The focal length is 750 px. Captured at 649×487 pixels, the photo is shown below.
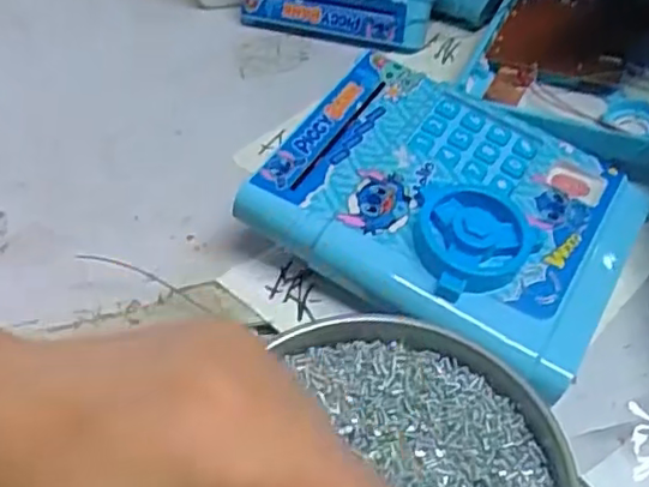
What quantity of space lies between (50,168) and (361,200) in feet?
1.015

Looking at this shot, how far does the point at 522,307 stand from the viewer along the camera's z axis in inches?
12.50

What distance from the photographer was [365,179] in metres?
0.346

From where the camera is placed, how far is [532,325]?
0.316 metres

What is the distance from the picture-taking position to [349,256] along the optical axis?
326 mm

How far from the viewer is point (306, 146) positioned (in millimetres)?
353

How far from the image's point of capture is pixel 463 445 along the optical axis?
0.293 metres

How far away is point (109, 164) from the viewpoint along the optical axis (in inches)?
21.15

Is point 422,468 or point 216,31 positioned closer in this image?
point 422,468

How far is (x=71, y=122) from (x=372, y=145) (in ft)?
0.865

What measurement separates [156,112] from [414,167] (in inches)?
8.96

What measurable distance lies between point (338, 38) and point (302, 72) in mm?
33

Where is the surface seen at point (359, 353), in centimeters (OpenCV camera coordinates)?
(1.5, 4.7, 31.8)

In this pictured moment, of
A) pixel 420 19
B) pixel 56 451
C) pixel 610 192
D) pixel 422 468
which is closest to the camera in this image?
pixel 56 451

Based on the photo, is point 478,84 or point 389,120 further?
point 478,84

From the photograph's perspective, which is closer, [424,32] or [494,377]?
[494,377]

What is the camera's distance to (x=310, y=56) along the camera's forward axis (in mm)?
495

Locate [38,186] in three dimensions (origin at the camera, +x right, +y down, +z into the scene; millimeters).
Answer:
(-218, -44, 561)

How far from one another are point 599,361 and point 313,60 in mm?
271

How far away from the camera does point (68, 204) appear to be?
22.30 inches

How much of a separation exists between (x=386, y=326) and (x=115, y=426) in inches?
6.75

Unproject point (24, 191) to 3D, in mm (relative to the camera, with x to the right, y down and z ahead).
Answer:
(-228, -40, 556)

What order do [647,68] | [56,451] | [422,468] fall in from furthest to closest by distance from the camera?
[647,68]
[422,468]
[56,451]
